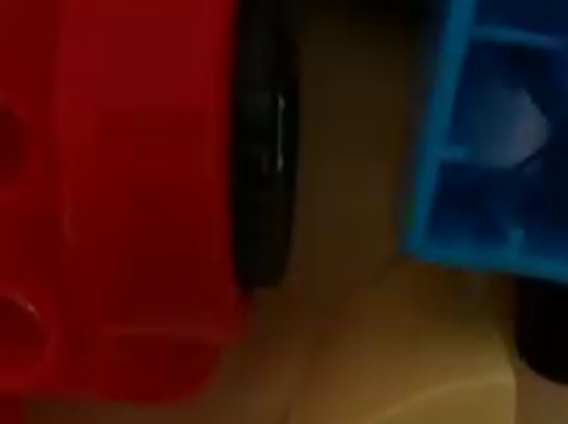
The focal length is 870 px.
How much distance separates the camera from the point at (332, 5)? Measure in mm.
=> 88 mm
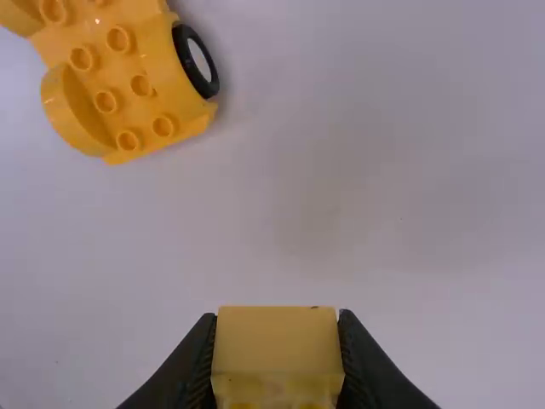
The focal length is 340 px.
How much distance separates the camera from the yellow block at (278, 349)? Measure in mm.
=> 81 mm
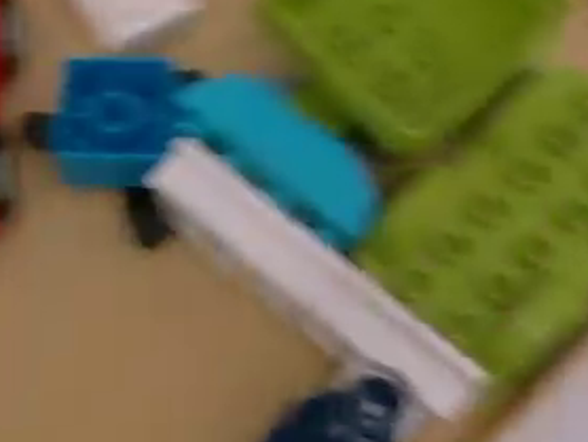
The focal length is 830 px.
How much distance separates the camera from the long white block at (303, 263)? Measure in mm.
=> 211 mm
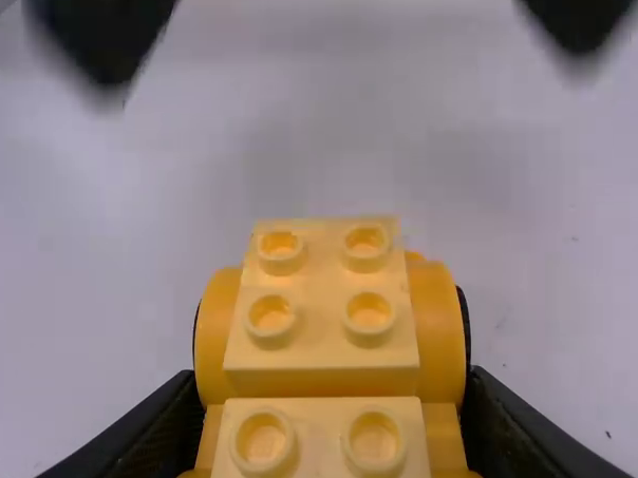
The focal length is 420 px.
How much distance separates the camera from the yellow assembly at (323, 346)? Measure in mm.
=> 74 mm
